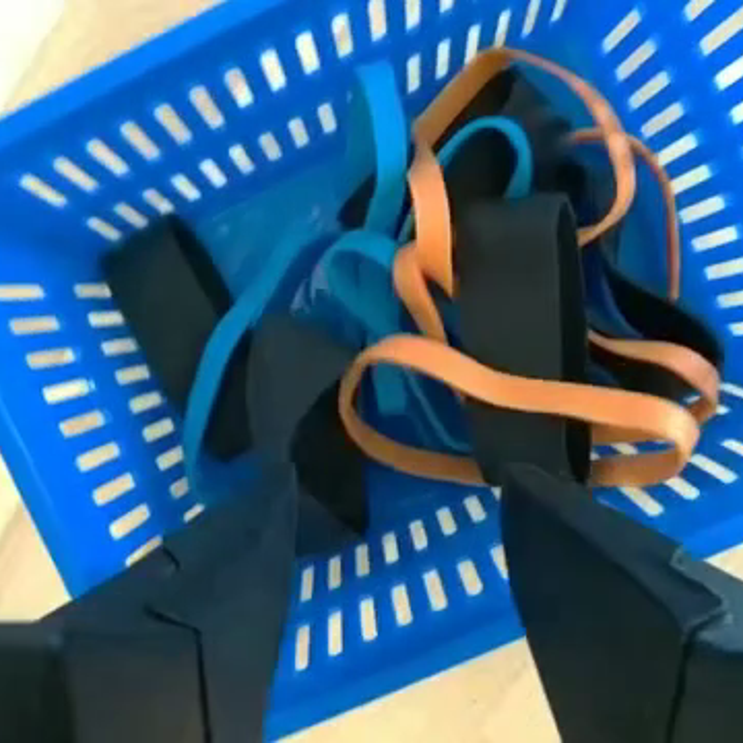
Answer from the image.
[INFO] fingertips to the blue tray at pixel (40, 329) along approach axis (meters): 0.03
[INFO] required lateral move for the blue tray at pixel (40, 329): left
